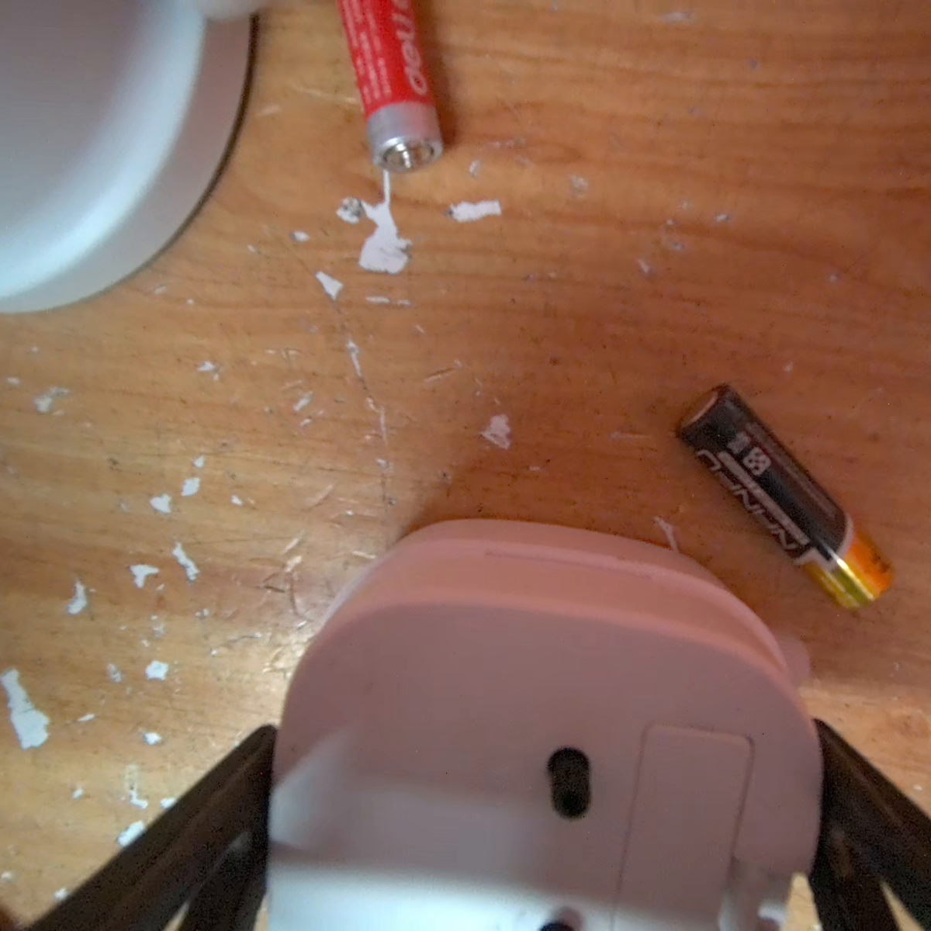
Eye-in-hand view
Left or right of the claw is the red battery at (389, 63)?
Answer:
It's left for the red battery at (389, 63).
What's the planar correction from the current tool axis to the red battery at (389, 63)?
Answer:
You'd move 1.1 inches to the left and 4.1 inches up.
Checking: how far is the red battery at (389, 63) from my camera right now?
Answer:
Roughly 3.7 inches.
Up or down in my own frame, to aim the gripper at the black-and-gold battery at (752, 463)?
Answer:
Shift up.
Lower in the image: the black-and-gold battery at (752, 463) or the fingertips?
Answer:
In the image, the fingertips appear lower than the black-and-gold battery at (752, 463).
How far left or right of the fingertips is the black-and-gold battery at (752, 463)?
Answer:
1.5 inches to the right or so.
